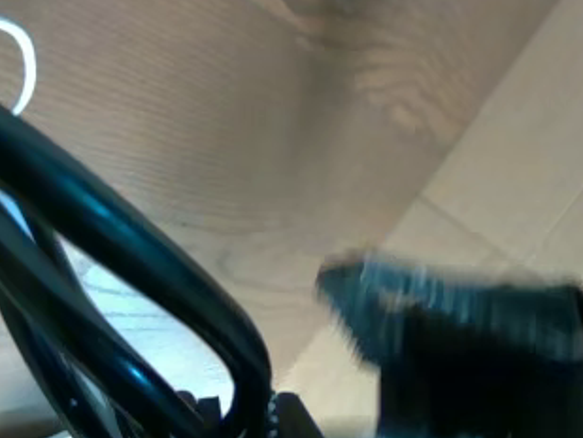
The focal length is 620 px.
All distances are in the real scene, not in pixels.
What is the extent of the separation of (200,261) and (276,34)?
21.2 cm

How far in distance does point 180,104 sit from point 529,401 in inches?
10.91

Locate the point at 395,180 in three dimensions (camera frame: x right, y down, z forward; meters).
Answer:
(0.129, -0.049, 0.792)

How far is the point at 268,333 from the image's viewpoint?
789mm

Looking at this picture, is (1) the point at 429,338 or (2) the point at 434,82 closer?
(1) the point at 429,338

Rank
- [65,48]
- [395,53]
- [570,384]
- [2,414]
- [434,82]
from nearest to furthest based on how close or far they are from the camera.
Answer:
[570,384] < [65,48] < [2,414] < [395,53] < [434,82]

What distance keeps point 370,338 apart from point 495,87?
2.466 ft

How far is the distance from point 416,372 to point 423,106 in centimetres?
54.5

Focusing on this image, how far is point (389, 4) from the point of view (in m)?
0.510

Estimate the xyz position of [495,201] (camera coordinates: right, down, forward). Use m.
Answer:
(0.274, -0.025, 0.859)

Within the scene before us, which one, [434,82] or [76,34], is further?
[434,82]

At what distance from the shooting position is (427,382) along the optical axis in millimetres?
203

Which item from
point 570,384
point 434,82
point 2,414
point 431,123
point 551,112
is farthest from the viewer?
point 551,112

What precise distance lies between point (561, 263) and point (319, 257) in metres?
0.318

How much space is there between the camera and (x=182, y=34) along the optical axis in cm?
35.0

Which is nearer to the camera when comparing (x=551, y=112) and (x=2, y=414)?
(x=2, y=414)

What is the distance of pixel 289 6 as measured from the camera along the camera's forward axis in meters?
0.410

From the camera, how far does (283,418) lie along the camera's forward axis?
0.274 feet

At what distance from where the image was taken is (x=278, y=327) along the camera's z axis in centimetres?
80.5

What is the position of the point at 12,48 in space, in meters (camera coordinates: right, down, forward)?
(-0.130, -0.079, 0.272)

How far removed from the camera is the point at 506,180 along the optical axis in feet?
2.804

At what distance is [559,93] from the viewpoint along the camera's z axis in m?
0.832

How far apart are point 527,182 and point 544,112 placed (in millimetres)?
95
